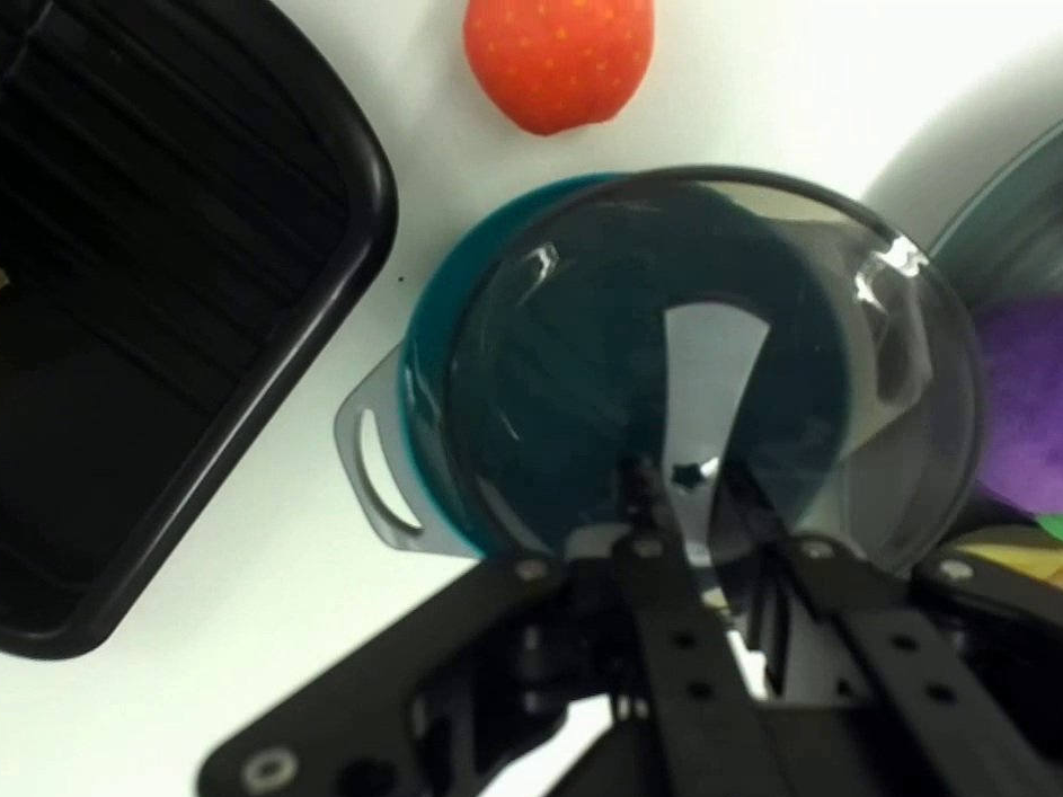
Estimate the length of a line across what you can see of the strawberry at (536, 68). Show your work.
Real size ~ 5.0 cm
Endpoints: (470, 68), (647, 68)
Size in the image = 647 - 470 = 177 px
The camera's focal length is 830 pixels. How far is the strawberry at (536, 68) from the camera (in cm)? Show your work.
Depth = focal length * real size / size in the image = 830 * 5.0 / 177 = 23.4 cm
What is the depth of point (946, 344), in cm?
16.2
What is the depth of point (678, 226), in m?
0.157
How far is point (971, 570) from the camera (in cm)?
11.9
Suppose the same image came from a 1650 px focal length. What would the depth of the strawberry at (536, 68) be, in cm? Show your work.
Depth = focal length * real size / size in the image = 1650 * 5.0 / 177 = 46.6 cm
